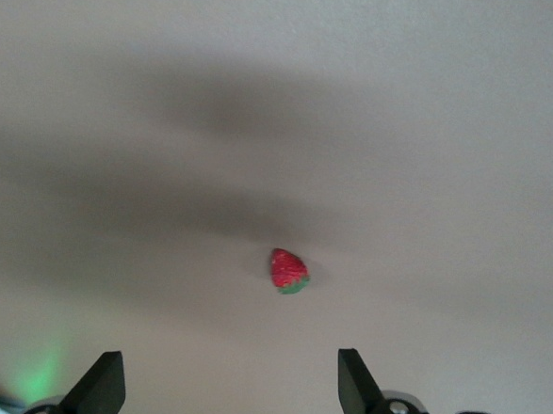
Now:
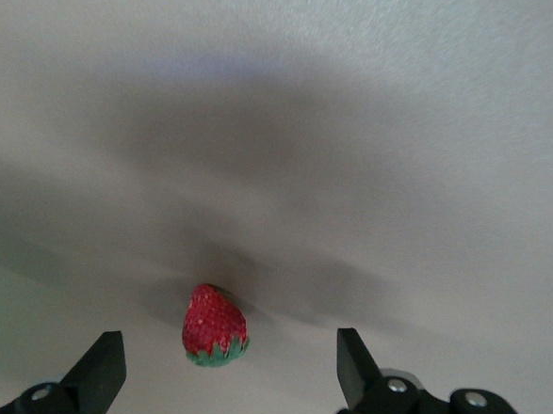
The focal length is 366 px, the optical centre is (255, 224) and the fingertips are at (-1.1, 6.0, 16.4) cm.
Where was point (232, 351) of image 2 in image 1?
[302, 283]
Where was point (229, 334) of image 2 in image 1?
[298, 274]
